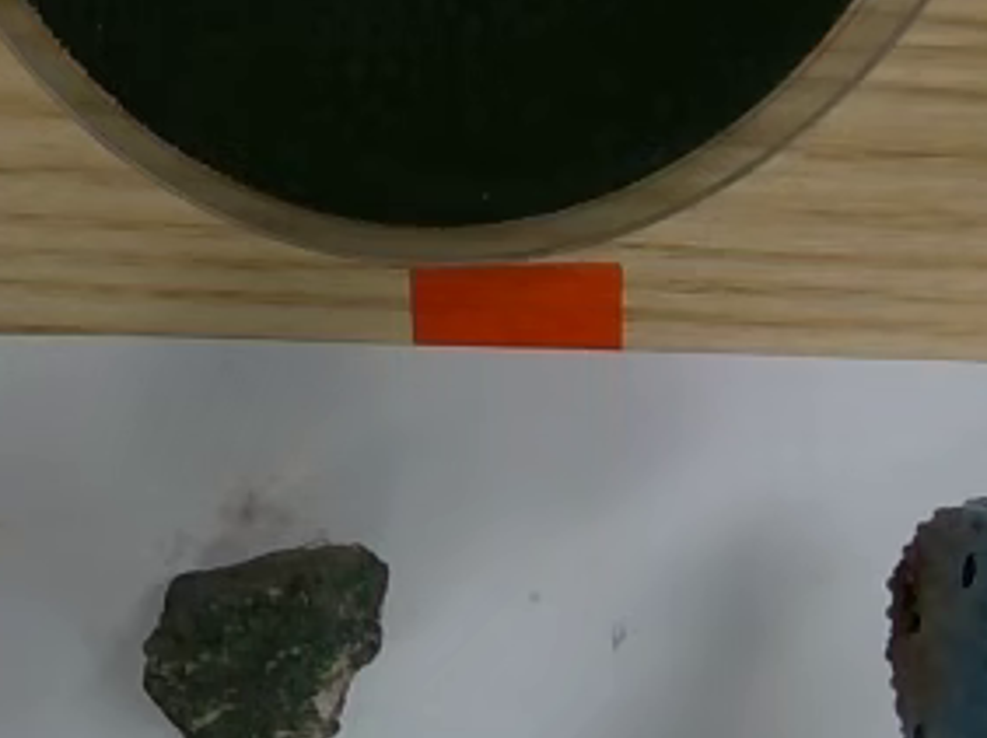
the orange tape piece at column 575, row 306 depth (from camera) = 13.2 cm
